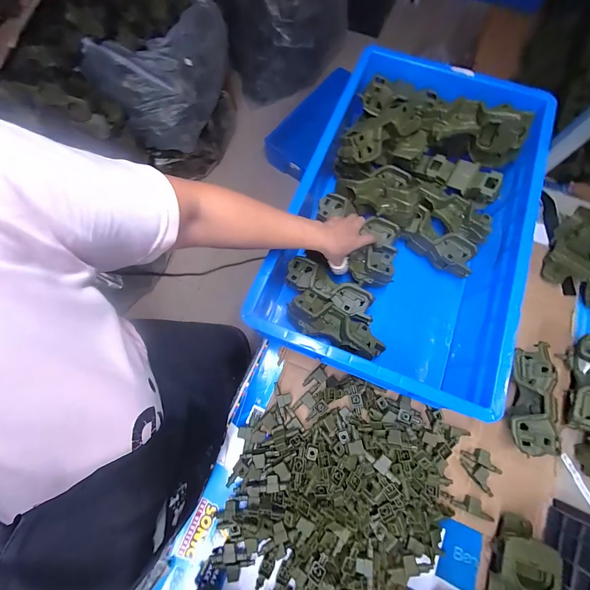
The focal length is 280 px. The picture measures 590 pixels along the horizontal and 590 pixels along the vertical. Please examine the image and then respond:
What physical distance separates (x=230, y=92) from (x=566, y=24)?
5.074 ft

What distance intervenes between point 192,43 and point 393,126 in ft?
3.247

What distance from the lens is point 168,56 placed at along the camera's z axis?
1022 millimetres

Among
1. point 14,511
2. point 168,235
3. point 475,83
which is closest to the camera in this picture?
point 14,511

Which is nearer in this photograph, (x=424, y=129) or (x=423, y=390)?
(x=423, y=390)

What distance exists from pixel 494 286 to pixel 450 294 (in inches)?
3.25

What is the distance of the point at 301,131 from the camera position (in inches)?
55.27

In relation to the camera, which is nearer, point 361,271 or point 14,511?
point 14,511

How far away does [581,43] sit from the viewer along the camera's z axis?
1205 millimetres

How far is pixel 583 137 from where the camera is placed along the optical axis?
0.479 m

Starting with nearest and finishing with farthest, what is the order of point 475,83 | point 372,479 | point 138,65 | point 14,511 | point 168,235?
point 14,511
point 168,235
point 372,479
point 475,83
point 138,65

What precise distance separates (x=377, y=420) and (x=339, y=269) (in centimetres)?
27.5

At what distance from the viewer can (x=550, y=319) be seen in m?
0.598

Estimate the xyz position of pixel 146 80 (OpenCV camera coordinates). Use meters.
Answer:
(-0.535, -0.776, 1.009)

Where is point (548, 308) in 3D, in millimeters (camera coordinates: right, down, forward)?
(543, 28, 598)

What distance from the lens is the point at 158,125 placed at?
113.9 centimetres

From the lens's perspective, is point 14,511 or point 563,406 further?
point 563,406

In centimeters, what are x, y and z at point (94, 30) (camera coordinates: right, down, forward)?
(-69.6, -91.8, 97.1)

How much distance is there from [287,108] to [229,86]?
39.6 cm

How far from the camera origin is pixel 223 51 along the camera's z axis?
109.0 centimetres

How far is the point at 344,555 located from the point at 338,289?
0.422 m

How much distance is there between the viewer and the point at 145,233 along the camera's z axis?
24.4 centimetres

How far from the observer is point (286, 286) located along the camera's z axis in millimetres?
560
